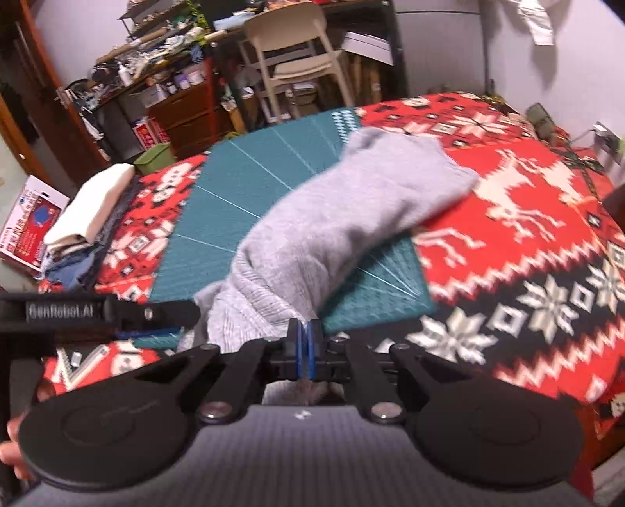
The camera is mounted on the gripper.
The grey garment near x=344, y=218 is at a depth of 0.25 m.
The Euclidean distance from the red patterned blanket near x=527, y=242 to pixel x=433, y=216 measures 0.11 m.
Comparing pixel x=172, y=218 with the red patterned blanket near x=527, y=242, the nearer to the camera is the red patterned blanket near x=527, y=242.
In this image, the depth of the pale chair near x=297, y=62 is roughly 1.23 m.
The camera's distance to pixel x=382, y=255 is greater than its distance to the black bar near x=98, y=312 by 0.15 m.
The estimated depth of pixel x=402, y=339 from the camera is 0.21 m.
